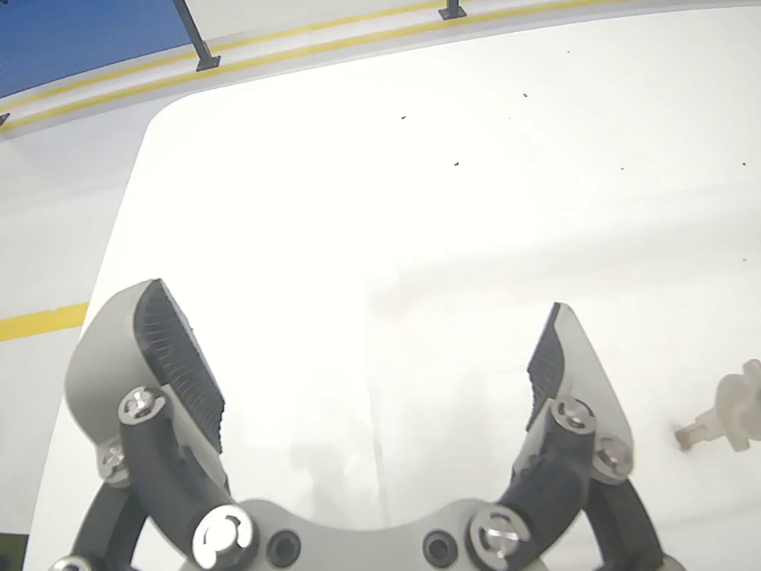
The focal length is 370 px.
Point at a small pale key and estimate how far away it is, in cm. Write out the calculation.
Pixel: (734, 413)
Opposite edges: (715, 396), (748, 448)
Size in the image = sqrt((748 - 715)**2 + (448 - 396)**2) = 62 px
True size ~ 2.2 cm
Depth = focal length * true size / size in the image = 370 * 2.2 / 62 = 13.1 cm
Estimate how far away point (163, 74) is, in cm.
221.0
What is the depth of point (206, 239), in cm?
26.4
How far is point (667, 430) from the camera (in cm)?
16.2
